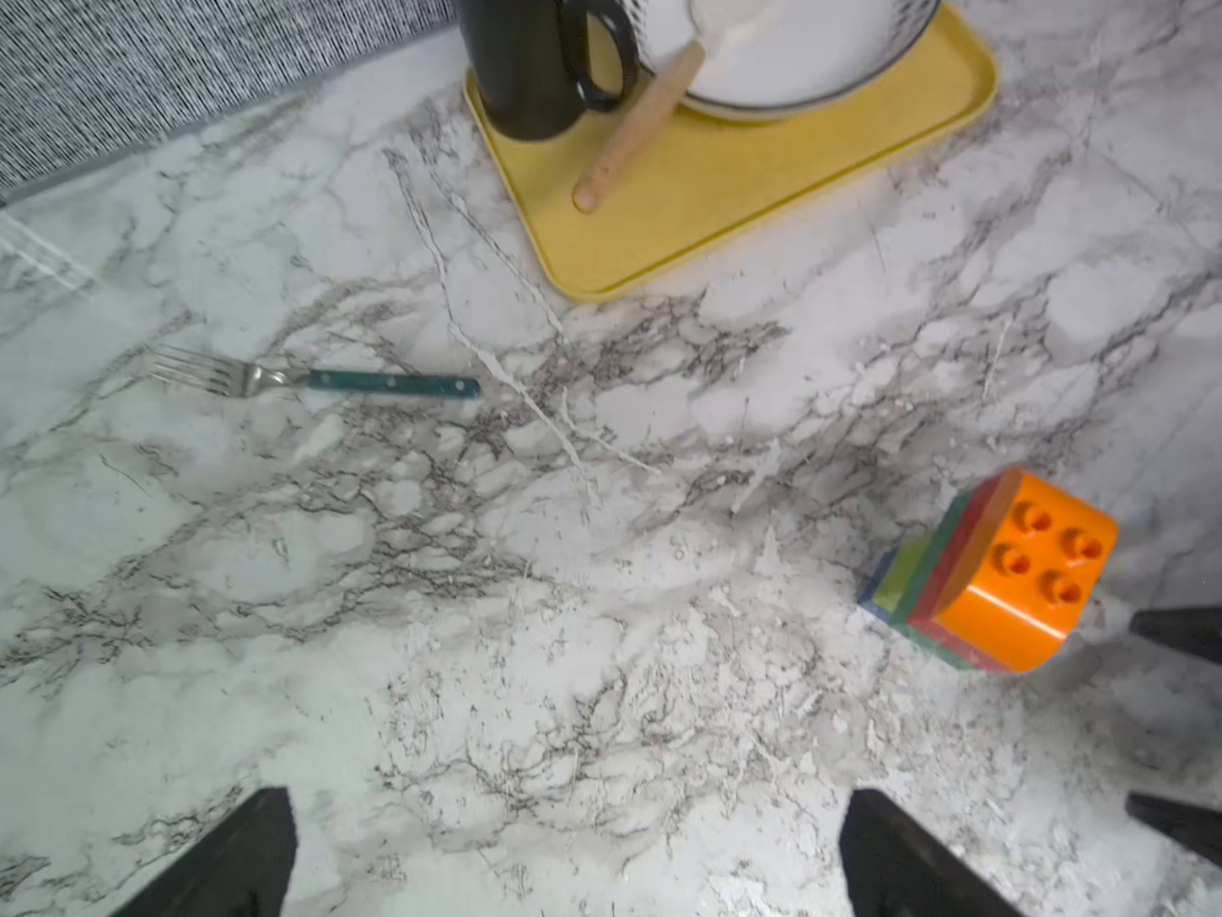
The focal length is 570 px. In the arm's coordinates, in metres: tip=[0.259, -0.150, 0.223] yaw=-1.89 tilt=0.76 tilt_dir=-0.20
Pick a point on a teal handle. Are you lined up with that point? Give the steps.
Teal handle: pixel (322, 377)
Going straight down, the gripper lands at: (602, 716)
Offset right in the image ≈ -0.172 m
Offset up in the image ≈ 0.190 m
Image right, in the arm's axes = (cos(yaw), sin(yaw)) = (cos(-1.89), sin(-1.89)) = (-0.314, -0.949)
Image up, in the arm's axes = (-sin(yaw), cos(yaw)) = (0.949, -0.314)
Move = offset right · image right + offset up · image up = -0.172 · (-0.314, -0.949) + 0.190 · (0.949, -0.314) = (0.234, 0.104) m
Target = tip + move = (0.259, -0.150) + (0.234, 0.104) = (0.493, -0.046) m
Length of the move = √(0.234² + 0.104²) = 0.256 m
Lined up (within 0.02 m)? 0.256 ≥ 0.02, so no
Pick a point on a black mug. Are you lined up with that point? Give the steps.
Black mug: pixel (524, 18)
Going straight down, the gripper lands at: (602, 716)
Offset right in the image ≈ -0.030 m
Offset up in the image ≈ 0.350 m
Image right, in the arm's axes = (cos(yaw), sin(yaw)) = (cos(-1.89), sin(-1.89)) = (-0.314, -0.949)
Image up, in the arm's axes = (-sin(yaw), cos(yaw)) = (0.949, -0.314)
Move = offset right · image right + offset up · image up = -0.030 · (-0.314, -0.949) + 0.350 · (0.949, -0.314) = (0.342, -0.081) m
Target = tip + move = (0.259, -0.150) + (0.342, -0.081) = (0.601, -0.231) m
Length of the move = √(0.342² + (-0.081)²) = 0.351 m
Lined up (within 0.02 m)? 0.351 ≥ 0.02, so no
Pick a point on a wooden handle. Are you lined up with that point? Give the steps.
Wooden handle: pixel (648, 114)
Going straight down, the gripper lands at: (602, 716)
Offset right in the image ≈ 0.037 m
Offset up in the image ≈ 0.303 m
Image right, in the arm's axes = (cos(yaw), sin(yaw)) = (cos(-1.89), sin(-1.89)) = (-0.314, -0.949)
Image up, in the arm's axes = (-sin(yaw), cos(yaw)) = (0.949, -0.314)
Move = offset right · image right + offset up · image up = 0.037 · (-0.314, -0.949) + 0.303 · (0.949, -0.314) = (0.276, -0.130) m
Target = tip + move = (0.259, -0.150) + (0.276, -0.130) = (0.535, -0.280) m
Length of the move = √(0.276² + (-0.130)²) = 0.305 m
Lined up (within 0.02 m)? 0.305 ≥ 0.02, so no
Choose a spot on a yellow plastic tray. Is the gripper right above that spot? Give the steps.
Yellow plastic tray: pixel (721, 174)
Going straight down, the gripper lands at: (602, 716)
Offset right in the image ≈ 0.086 m
Offset up in the image ≈ 0.308 m
Image right, in the arm's axes = (cos(yaw), sin(yaw)) = (cos(-1.89), sin(-1.89)) = (-0.314, -0.949)
Image up, in the arm's axes = (-sin(yaw), cos(yaw)) = (0.949, -0.314)
Move = offset right · image right + offset up · image up = 0.086 · (-0.314, -0.949) + 0.308 · (0.949, -0.314) = (0.265, -0.178) m
Target = tip + move = (0.259, -0.150) + (0.265, -0.178) = (0.524, -0.328) m
Length of the move = √(0.265² + (-0.178)²) = 0.319 m
Lined up (within 0.02 m)? 0.319 ≥ 0.02, so no
